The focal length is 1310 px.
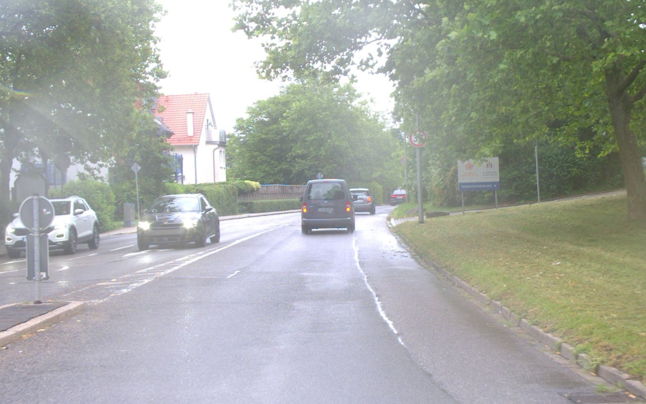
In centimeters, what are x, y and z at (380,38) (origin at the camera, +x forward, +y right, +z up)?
(3001, 132, 372)

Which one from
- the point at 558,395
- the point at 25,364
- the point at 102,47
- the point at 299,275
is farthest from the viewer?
the point at 102,47

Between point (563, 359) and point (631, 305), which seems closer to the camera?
point (563, 359)

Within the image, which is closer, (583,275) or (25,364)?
(25,364)

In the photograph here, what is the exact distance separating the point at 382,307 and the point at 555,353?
5318 mm

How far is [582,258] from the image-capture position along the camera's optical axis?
2135cm

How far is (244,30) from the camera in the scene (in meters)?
29.2

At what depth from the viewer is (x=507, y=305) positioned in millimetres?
16333

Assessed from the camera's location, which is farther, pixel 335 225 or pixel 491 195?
pixel 491 195

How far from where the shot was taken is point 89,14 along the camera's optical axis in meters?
36.5

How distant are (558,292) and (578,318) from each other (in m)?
2.45

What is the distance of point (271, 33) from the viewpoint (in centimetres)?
2719

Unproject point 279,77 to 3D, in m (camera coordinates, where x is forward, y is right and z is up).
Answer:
(29.26, -0.96, 2.76)

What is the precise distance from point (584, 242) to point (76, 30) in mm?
21101

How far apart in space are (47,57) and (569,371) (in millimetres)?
29608

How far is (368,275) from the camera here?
75.7 feet

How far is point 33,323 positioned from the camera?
46.0 ft

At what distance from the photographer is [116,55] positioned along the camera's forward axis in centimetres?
3799

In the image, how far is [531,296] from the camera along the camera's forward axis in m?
15.8

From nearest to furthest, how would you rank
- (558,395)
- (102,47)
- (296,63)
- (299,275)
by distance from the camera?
(558,395) → (299,275) → (296,63) → (102,47)

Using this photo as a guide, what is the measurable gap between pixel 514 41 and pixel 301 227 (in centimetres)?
2131

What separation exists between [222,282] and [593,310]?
838 cm

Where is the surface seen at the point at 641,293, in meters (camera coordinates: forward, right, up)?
(15.32, 3.72, -1.06)
